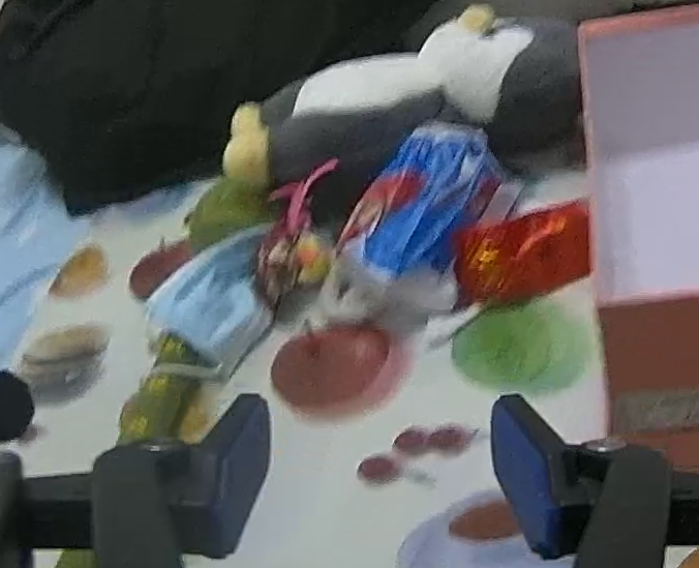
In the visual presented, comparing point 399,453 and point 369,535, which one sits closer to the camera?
point 369,535

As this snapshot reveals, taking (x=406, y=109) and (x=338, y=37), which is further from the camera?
(x=338, y=37)

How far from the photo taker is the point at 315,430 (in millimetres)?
480

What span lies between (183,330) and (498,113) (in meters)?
0.30

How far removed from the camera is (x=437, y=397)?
18.57 inches

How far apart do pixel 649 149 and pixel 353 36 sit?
0.32 meters

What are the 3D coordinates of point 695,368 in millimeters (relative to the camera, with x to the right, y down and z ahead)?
(155, 40, 321)

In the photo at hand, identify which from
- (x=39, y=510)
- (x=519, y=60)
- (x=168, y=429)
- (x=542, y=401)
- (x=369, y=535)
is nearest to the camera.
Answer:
(x=39, y=510)

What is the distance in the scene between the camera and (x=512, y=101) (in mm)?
599

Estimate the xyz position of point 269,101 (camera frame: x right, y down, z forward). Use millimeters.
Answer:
(-76, -171, 710)

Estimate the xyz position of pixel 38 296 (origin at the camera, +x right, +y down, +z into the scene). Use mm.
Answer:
(-311, 16, 727)

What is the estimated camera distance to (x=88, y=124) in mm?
806

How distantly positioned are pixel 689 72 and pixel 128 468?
1.928ft

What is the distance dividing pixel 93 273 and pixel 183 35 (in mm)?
275

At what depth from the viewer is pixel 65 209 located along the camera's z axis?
2.842ft

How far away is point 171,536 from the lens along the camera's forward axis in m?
0.08

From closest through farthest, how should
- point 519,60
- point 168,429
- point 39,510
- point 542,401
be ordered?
point 39,510
point 542,401
point 168,429
point 519,60

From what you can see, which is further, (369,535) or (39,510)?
(369,535)

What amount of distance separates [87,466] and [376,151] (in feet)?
1.05

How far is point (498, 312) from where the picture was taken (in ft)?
1.69

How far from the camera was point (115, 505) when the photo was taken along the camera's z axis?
8.3 centimetres

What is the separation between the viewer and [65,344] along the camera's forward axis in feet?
2.11

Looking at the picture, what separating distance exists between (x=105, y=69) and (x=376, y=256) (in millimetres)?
455
